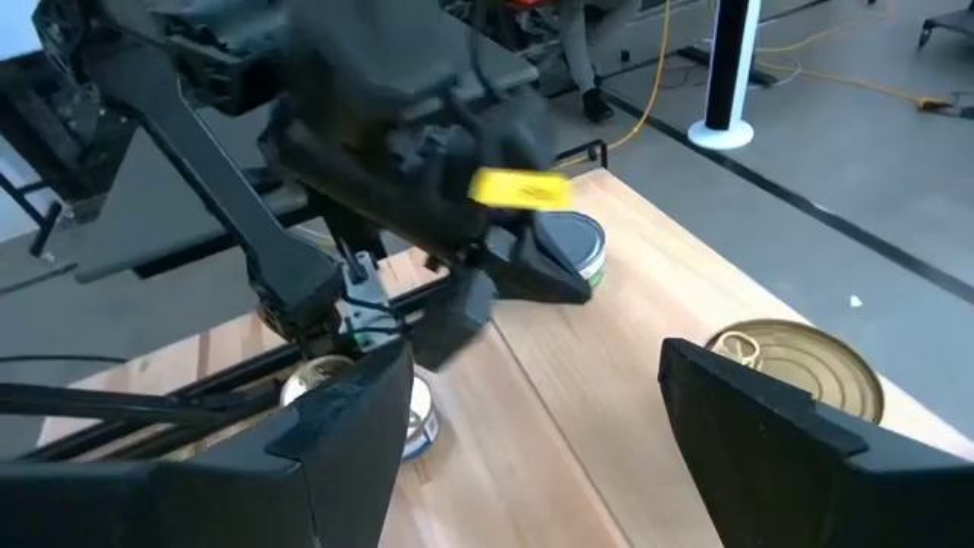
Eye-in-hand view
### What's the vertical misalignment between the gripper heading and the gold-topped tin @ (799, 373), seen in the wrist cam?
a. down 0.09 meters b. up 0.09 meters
a

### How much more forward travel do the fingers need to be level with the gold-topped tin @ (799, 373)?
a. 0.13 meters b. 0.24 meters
a

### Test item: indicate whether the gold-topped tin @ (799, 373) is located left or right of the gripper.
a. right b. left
a

